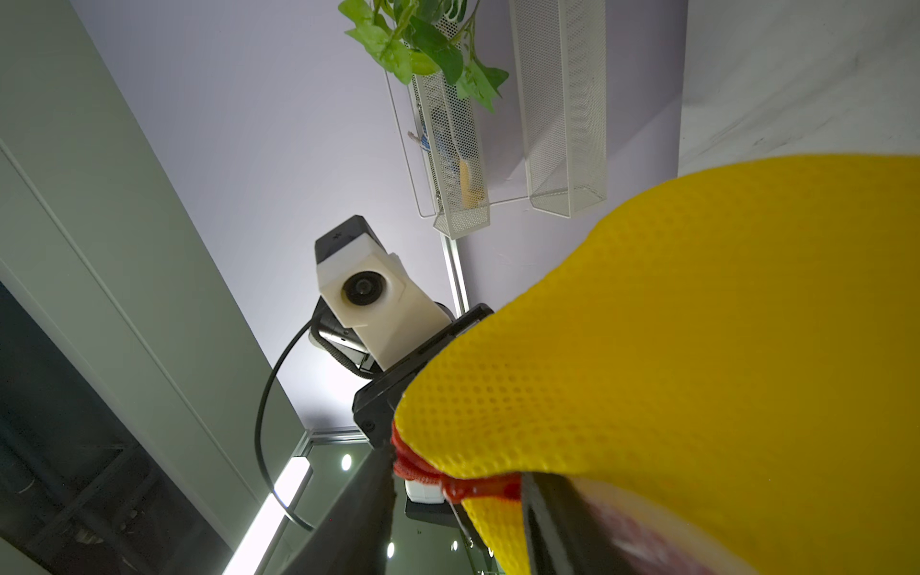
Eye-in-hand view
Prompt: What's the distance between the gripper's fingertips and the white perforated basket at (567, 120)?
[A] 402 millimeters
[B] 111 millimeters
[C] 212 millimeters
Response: A

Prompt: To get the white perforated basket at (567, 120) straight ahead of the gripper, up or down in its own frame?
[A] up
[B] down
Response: A

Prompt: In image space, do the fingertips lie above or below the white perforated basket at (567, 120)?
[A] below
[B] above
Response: A

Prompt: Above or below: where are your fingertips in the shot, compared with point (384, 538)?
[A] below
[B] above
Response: B

